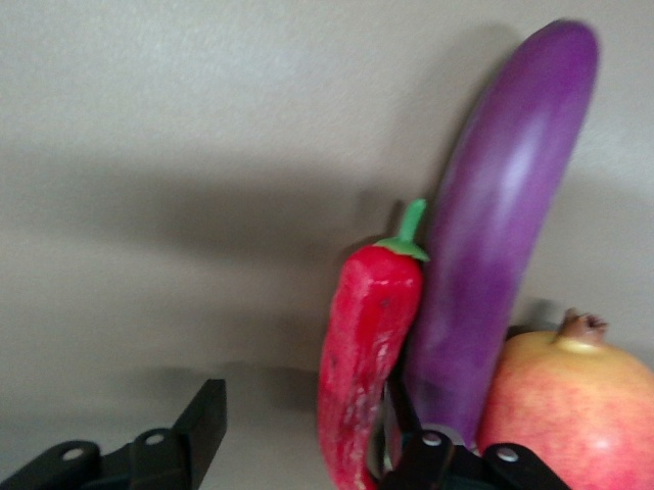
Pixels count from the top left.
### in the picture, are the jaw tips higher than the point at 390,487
Yes

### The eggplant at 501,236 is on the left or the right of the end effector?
Right

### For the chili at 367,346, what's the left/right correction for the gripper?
Right by 0.9in

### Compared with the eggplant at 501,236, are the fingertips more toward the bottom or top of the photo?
Bottom

